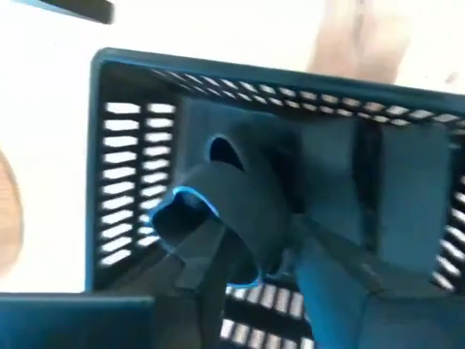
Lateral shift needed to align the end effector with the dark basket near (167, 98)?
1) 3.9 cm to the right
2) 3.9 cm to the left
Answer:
2
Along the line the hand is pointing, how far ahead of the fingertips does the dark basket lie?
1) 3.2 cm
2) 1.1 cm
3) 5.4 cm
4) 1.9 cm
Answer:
3
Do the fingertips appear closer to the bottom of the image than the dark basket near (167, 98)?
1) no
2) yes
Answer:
2
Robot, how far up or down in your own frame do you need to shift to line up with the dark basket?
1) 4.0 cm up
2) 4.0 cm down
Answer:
1
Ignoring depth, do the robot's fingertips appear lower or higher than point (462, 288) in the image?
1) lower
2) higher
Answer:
2
